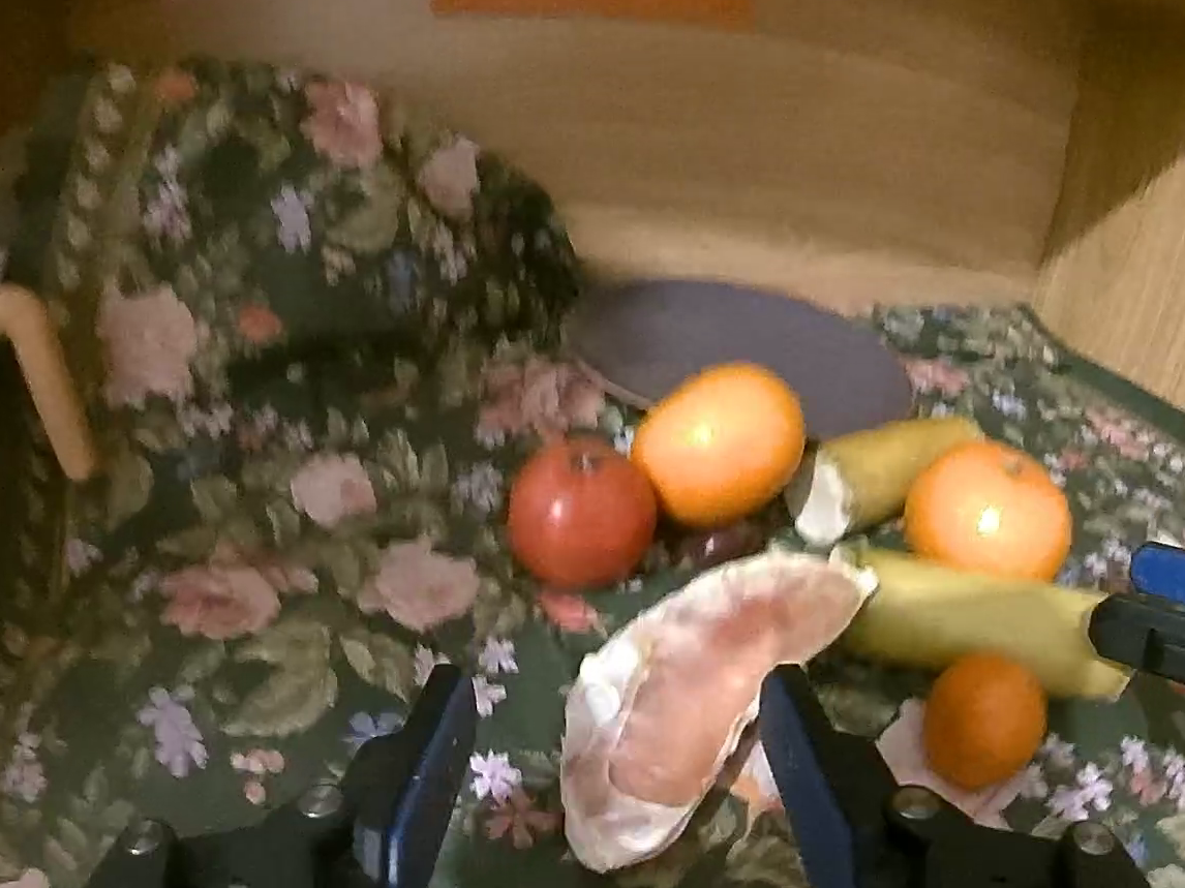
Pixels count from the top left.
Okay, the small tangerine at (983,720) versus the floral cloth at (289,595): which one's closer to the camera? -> the small tangerine
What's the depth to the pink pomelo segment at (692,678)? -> 15.2 cm
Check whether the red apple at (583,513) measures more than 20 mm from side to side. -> yes
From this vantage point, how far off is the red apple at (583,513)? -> 18.9 cm
